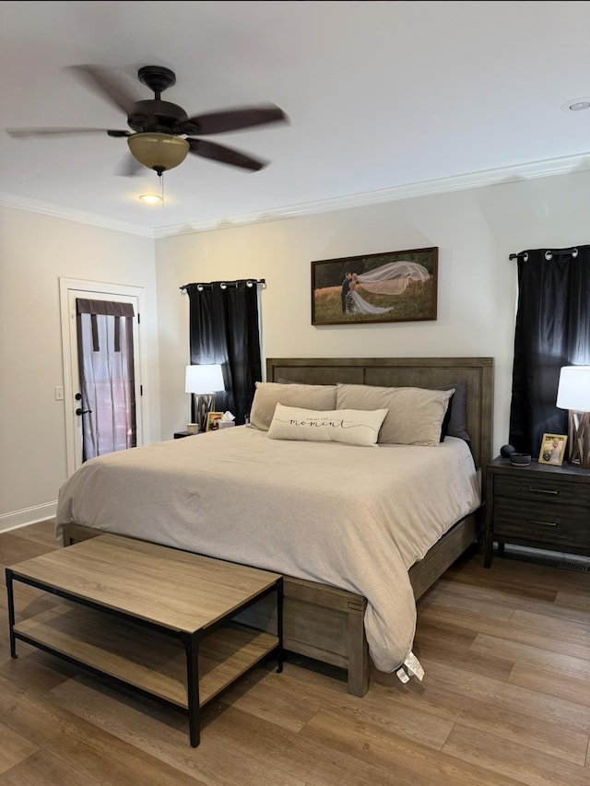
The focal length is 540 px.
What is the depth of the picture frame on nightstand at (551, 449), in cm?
352.7
